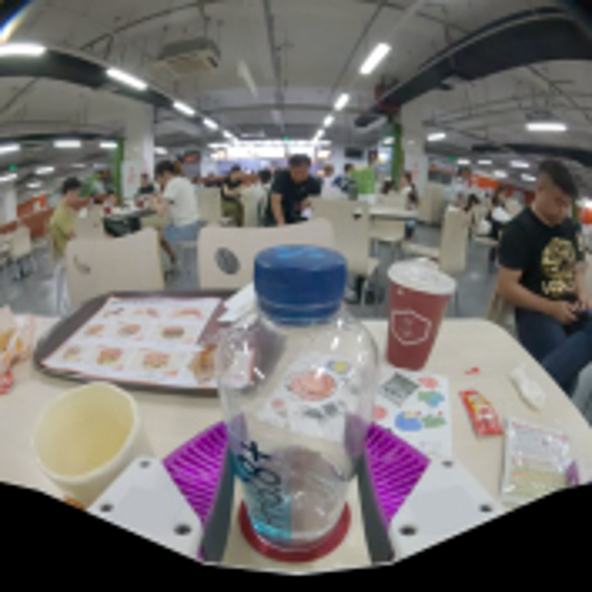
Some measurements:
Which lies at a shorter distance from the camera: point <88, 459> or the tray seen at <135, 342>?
Point <88, 459>.

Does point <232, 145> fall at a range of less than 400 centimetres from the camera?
No.

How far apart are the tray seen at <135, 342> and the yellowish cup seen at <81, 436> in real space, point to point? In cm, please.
roughly 25.3 centimetres

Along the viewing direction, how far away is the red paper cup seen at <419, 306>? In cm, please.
Looks like 31.8 centimetres.

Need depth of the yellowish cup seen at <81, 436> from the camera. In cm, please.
Roughly 16.3 centimetres.

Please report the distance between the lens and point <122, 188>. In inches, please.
The camera is 232.6 inches from point <122, 188>.

